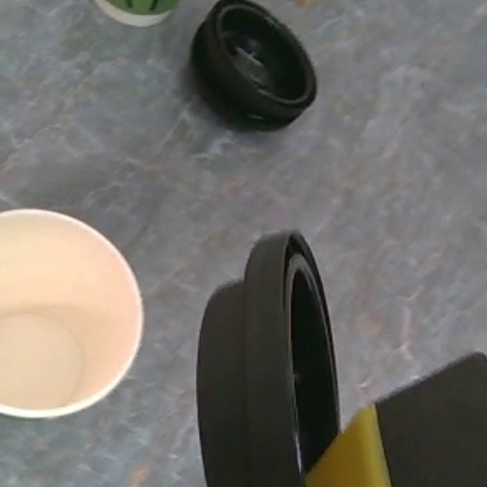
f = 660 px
Query: Does moving the cup to the image centre require increasing its x-coordinate?
1. no
2. yes
Result: 2
Query: Taking horizontal pixel position as a number rising toward the right, does the cup score higher than the black lid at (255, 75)?
1. no
2. yes
Result: 1
